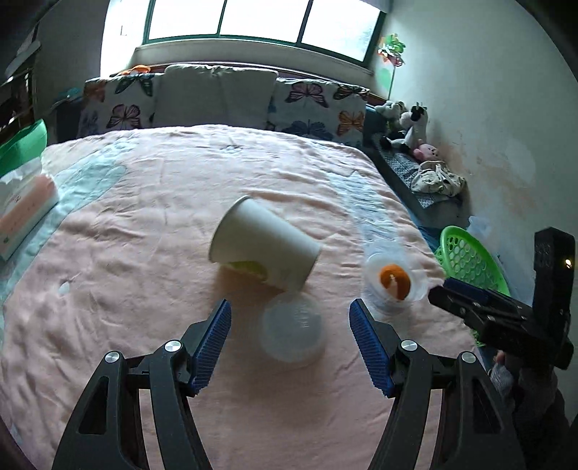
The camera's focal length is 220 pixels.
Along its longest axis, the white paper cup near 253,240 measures 3.3 in.
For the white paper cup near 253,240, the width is 2.1 in.
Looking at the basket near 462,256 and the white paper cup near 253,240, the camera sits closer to the white paper cup.
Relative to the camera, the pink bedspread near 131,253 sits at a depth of 7.8 in.
